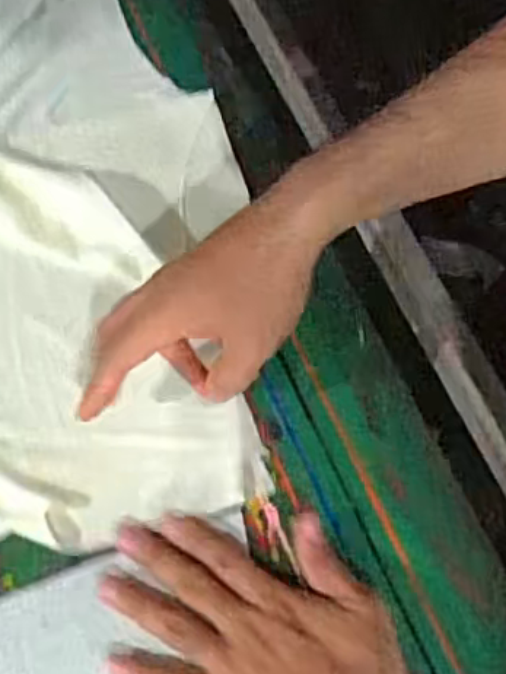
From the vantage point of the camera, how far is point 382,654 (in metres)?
0.463

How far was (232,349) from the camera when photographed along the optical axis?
459 mm

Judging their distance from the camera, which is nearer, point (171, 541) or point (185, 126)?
point (171, 541)

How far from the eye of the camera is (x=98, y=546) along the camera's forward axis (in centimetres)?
51.5

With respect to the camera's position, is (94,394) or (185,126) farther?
(185,126)

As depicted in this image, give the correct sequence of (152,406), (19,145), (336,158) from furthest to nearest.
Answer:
(19,145) > (152,406) > (336,158)

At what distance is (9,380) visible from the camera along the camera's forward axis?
1.814 ft

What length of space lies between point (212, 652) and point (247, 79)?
16.64 inches

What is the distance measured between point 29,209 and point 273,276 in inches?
8.92

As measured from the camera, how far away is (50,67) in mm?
642

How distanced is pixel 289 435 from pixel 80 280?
17.7 centimetres

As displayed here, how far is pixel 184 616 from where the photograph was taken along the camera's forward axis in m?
0.489

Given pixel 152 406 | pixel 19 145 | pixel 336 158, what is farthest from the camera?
pixel 19 145

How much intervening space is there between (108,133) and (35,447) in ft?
0.777

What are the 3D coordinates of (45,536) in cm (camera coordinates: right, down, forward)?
(-12.5, 12.0, 51.5)

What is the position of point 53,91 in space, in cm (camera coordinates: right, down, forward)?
(-15.4, -19.0, 63.4)

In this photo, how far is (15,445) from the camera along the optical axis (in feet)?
1.760

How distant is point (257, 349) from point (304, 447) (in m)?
0.106

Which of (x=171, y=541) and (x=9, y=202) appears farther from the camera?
(x=9, y=202)

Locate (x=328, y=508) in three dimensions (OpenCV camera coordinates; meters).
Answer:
(0.047, 0.105, 0.520)

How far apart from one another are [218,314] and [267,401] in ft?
0.368

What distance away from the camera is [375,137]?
1.409 ft

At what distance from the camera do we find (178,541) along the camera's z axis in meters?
0.510
